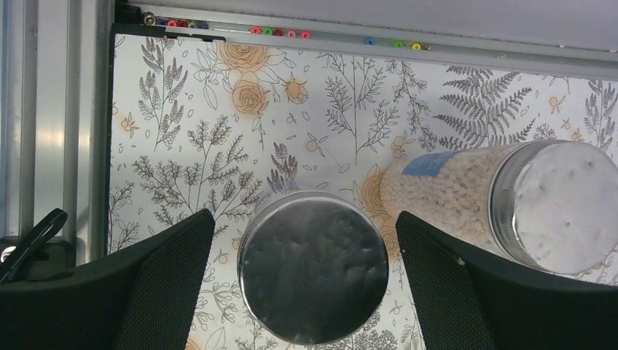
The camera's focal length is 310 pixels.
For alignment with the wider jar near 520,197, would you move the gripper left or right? Right.
